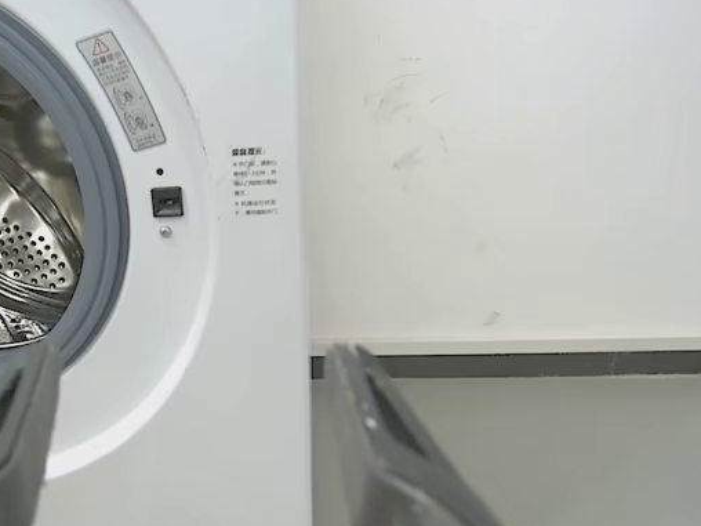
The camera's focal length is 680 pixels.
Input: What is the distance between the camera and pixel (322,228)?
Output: From where the picture was taken, pixel (322,228) is about 109.8 centimeters away.
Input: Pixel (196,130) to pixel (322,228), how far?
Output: Pixel (322,228) lies at a distance from pixel (196,130) of about 64.9 centimeters.
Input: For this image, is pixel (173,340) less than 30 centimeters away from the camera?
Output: no
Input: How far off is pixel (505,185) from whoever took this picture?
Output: The estimated depth of pixel (505,185) from the camera is 110.3 centimeters.
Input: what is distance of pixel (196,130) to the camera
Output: The z-distance from the camera to pixel (196,130) is 45.2 centimeters.
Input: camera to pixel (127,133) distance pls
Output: Pixel (127,133) appears at a camera distance of 46.1 centimeters.
